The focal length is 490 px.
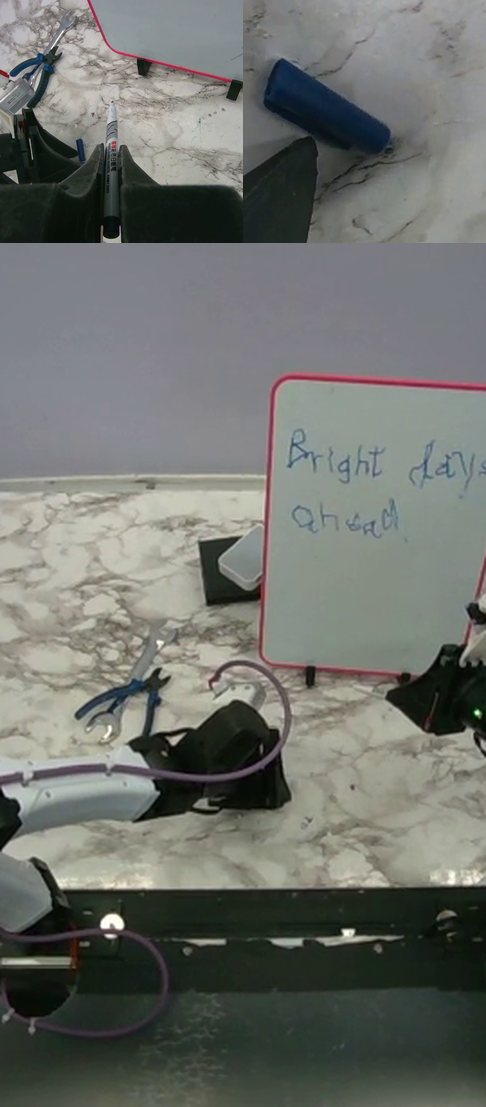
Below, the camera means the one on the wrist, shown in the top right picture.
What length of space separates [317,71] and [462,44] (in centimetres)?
5.0

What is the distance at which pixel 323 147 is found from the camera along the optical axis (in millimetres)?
159

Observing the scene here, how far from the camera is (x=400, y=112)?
6.45 inches

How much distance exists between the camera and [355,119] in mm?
152

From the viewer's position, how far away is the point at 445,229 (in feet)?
0.628

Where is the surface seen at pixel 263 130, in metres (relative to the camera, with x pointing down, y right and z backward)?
(0.002, -0.029, -0.149)

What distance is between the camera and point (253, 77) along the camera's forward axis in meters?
0.142

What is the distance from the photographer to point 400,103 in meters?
0.162

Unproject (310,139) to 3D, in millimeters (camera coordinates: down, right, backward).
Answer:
(5, -16, -150)

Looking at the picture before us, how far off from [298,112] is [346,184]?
36 millimetres

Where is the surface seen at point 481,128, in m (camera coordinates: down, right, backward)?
(0.003, 0.044, -0.179)

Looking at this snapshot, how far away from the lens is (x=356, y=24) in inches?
5.78

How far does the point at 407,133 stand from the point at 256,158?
0.163ft

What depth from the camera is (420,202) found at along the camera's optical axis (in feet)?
0.595

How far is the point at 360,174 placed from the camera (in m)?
0.167
